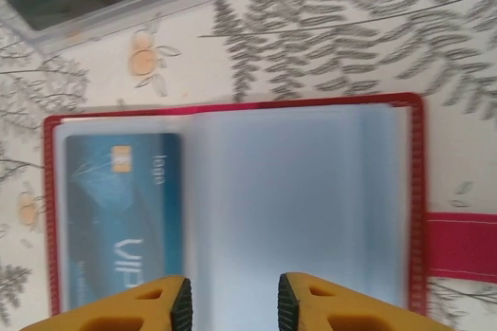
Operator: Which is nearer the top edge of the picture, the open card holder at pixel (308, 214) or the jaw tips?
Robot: the open card holder at pixel (308, 214)
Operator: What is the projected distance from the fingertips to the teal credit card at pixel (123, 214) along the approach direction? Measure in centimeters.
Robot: 6.1 centimeters
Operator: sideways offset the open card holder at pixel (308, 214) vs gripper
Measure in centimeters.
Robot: right: 2.6 centimeters
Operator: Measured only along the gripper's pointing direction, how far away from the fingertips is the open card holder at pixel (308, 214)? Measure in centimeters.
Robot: 4.2 centimeters
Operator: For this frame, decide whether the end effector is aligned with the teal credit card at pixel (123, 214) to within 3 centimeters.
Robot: no
